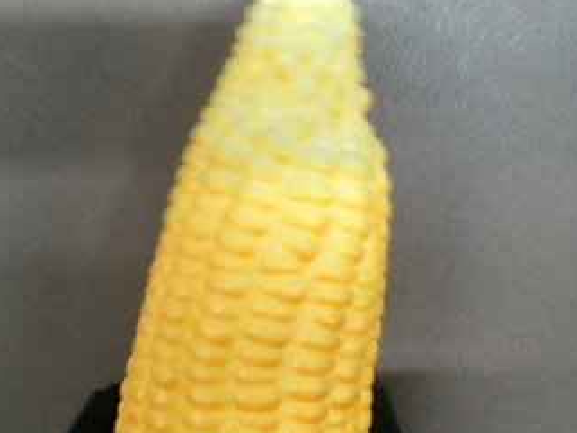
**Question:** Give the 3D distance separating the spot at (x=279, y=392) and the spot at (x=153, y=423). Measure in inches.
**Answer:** About 0.9 inches apart.

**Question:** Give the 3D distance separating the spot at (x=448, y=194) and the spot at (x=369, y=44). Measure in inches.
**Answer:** About 1.4 inches apart.

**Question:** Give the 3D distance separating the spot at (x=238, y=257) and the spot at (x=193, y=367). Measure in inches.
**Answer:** About 0.8 inches apart.

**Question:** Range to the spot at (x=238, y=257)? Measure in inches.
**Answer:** That's 4.5 inches.

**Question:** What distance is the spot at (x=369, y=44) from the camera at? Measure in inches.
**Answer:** It's roughly 5.5 inches from the lens.

